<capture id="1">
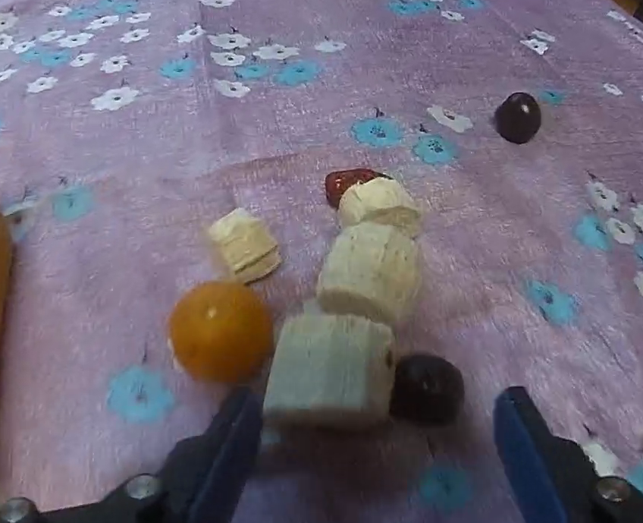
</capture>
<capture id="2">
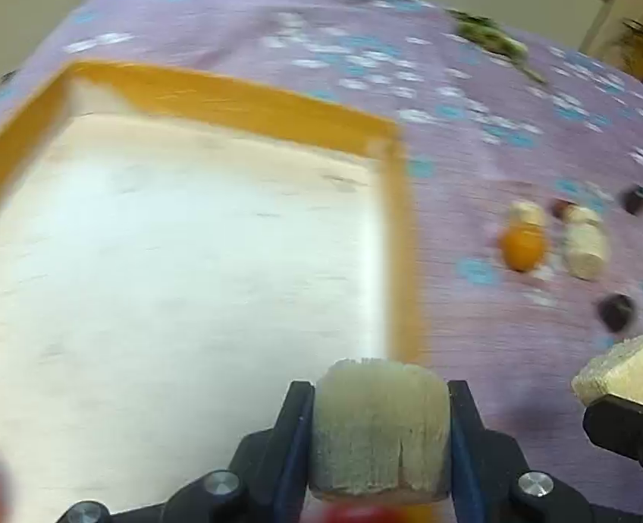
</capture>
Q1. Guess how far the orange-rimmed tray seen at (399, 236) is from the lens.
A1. ~23.4 centimeters

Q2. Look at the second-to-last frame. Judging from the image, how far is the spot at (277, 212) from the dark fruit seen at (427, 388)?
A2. ~9.3 centimeters

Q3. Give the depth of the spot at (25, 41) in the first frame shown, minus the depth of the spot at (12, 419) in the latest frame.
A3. 11.2 centimeters

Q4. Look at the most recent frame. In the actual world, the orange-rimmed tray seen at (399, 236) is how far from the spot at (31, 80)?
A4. ~31.9 centimeters

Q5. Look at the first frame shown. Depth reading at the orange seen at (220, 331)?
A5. ~13.2 centimeters

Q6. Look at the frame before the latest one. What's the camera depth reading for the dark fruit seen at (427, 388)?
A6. ~13.3 centimeters

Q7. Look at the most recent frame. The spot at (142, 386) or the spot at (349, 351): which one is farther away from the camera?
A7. the spot at (349, 351)

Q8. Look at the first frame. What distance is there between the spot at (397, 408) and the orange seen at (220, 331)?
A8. ~5.8 centimeters

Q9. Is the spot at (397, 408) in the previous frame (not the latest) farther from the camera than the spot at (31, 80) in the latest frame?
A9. nope

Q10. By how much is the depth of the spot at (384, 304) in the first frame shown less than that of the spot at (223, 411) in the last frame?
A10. 4.6 centimeters

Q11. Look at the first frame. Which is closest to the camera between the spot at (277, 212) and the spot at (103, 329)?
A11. the spot at (103, 329)

